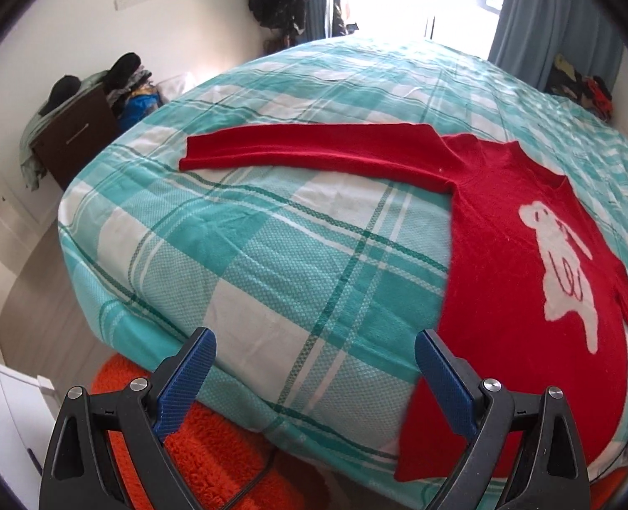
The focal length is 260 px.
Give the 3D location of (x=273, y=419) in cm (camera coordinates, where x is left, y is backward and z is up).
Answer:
(2.9, -15.6, -11.9)

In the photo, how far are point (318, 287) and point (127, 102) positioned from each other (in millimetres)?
1452

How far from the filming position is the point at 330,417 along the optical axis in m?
0.153

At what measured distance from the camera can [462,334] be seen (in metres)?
0.159

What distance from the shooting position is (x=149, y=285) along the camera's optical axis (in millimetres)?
187

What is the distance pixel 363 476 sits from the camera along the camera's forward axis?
146 millimetres

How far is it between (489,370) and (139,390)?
8.14 inches

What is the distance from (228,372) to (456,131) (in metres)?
0.450

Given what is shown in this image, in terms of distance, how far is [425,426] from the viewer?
0.134m

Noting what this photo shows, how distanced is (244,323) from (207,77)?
2169 mm

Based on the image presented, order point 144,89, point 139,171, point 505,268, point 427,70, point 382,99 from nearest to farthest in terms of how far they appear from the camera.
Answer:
point 505,268, point 139,171, point 382,99, point 427,70, point 144,89

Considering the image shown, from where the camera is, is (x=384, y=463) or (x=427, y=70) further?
(x=427, y=70)

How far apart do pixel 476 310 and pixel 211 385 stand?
210 mm

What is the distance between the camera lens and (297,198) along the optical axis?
23.6cm

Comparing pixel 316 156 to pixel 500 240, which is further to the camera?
pixel 316 156

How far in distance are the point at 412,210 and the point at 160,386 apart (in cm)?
23.5

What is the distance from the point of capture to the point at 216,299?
177 mm

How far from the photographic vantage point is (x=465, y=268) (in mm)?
187

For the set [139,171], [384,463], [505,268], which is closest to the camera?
[384,463]

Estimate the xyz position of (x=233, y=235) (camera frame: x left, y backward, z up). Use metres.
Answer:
(0.065, -0.201, 0.016)

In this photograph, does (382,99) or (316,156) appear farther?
(382,99)

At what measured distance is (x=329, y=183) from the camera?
249 mm

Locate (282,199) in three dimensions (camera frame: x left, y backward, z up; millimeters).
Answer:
(30, -234, 52)
